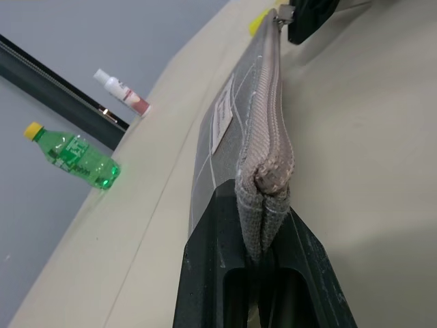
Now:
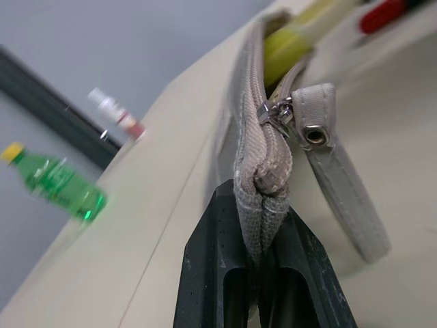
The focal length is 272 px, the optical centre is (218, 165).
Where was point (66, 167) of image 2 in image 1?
[80, 142]
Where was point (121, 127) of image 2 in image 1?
[127, 103]
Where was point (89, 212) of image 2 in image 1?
[106, 181]
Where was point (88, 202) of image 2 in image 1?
[104, 172]
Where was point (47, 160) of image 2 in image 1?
[63, 137]
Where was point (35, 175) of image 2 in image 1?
[55, 150]
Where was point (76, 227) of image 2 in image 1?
[96, 195]
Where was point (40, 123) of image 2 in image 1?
[51, 108]
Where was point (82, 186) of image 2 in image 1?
[97, 158]
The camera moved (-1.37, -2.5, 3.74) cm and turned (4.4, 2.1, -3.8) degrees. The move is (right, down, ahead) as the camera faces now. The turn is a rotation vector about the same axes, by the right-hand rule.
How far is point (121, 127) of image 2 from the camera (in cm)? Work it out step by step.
In image 1: (127, 103)
Lens distortion: small
Corrected for the turn = (127, 103) rotated by (-4.4, -2.1, 3.8) degrees = (121, 118)
Parallax in y = 118 - 127 = -9 px, too small to triangulate
Depth by eye ~ 58.4 cm
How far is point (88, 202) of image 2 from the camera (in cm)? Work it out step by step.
In image 1: (104, 172)
Lens distortion: small
Corrected for the turn = (104, 172) rotated by (-4.4, -2.1, 3.8) degrees = (91, 185)
Parallax in y = 185 - 202 = -17 px
Pixels from centre = 185 - 165 = 20 px
Depth = (focal length * move down - pixels from centre * move ahead) / parallax = (272 * (-2.5) - 20 * 3.74) / (-17) = (-680 - 74.8) / (-17) = -754.8 / (-17) = 44.4 cm
